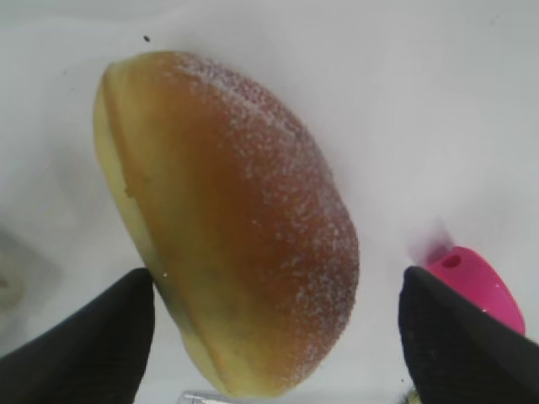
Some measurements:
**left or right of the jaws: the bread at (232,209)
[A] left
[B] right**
A

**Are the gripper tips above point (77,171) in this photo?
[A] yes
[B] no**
B

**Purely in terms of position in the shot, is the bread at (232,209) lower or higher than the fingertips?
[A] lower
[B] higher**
B

